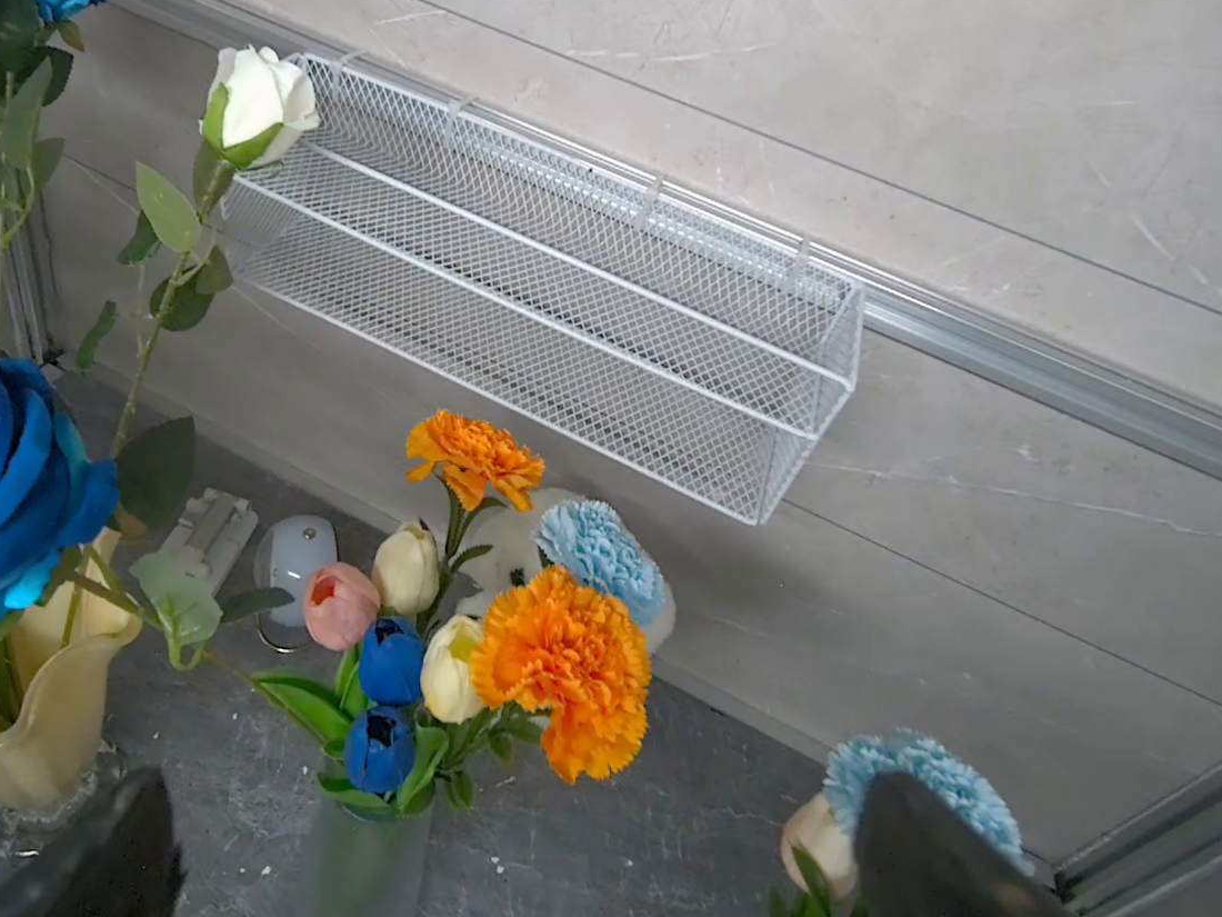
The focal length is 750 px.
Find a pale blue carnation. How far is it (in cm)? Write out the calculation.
Position in the image: (583, 538)
Edge pixels: (549, 510), (666, 597)
Apparent span = √((666 − 549)² + (597 − 510)²) = 146 px
True span ≈ 6.9 cm
Depth = focal length × true span / apparent span = 750 × 6.9 / 146 = 35.4 cm
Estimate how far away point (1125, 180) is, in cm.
42.0
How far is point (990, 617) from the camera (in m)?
0.594
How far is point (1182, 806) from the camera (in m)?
0.597
